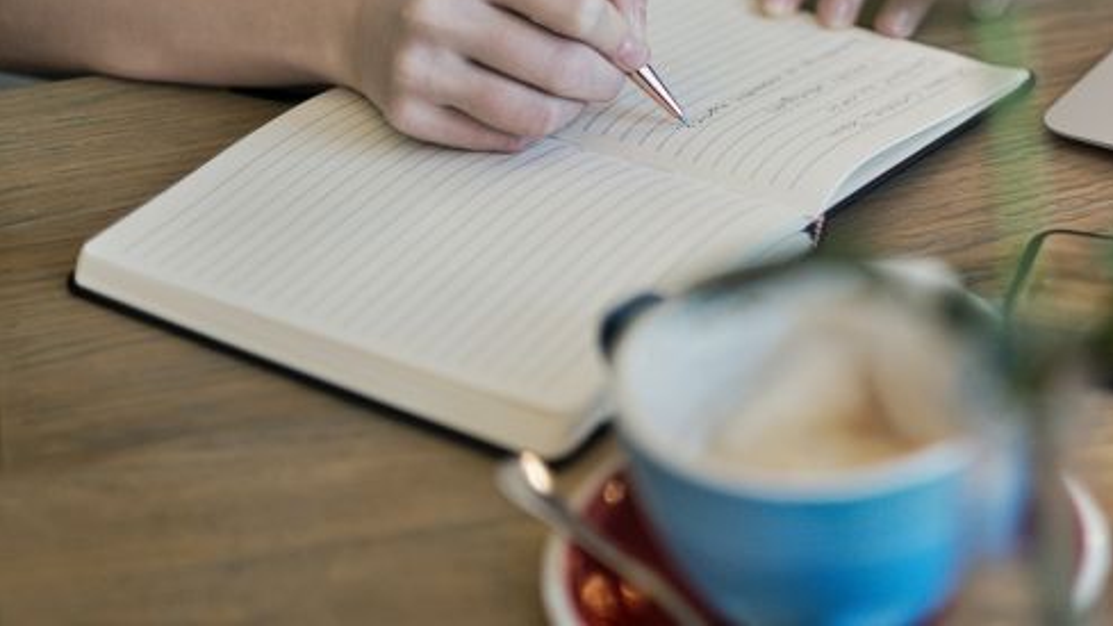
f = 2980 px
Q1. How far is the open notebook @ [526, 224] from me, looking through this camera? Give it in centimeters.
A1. 94.7

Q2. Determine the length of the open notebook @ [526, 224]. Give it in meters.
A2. 0.309

